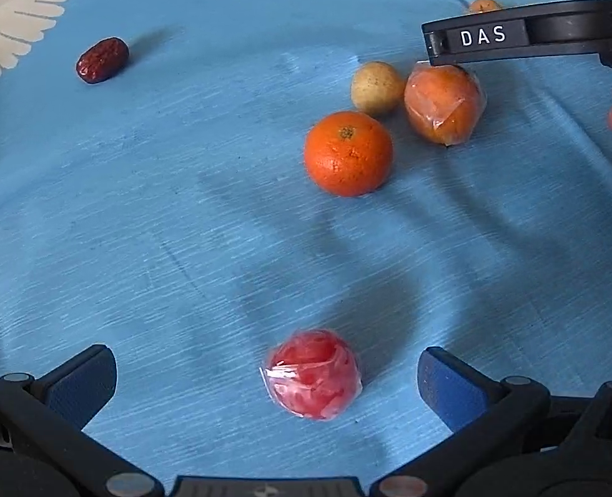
The wrapped orange fruit @ (443, 102) or the dark red date @ (103, 60): which one is nearer the camera?
Answer: the wrapped orange fruit
How far is the wrapped orange fruit @ (443, 102) away from the small yellowish fruit @ (376, 88) (inches)?
Answer: 1.3in
Distance of the bare mandarin @ (348, 152) from the lens (inches)?
Answer: 7.3in
